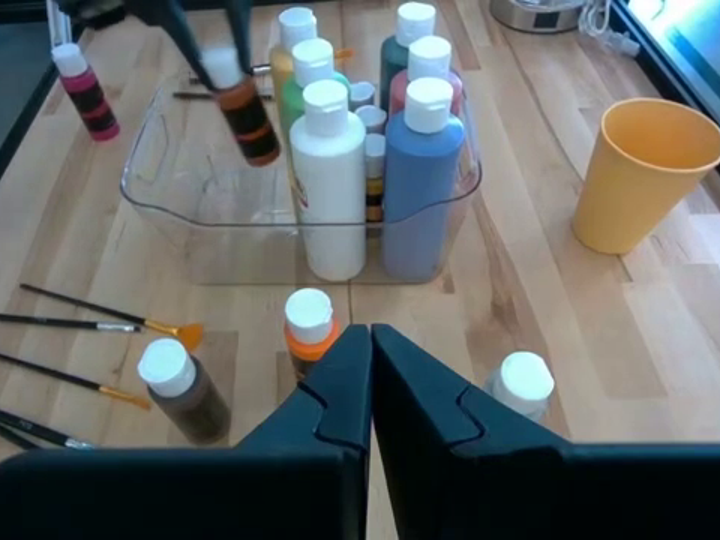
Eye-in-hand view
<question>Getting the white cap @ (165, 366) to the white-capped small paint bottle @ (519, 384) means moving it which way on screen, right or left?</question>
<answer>Right.</answer>
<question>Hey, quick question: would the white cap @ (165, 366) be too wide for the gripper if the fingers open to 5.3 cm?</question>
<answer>No.</answer>
